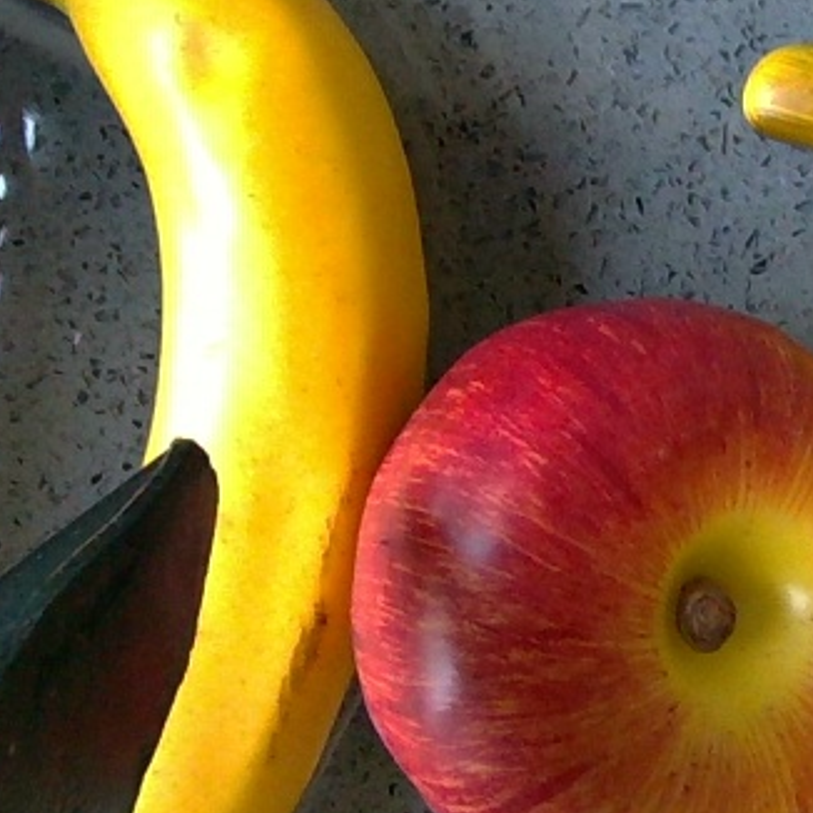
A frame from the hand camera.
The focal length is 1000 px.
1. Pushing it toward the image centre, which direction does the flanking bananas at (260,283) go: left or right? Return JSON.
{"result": "right"}
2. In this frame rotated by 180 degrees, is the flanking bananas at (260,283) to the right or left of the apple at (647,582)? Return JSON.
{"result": "right"}
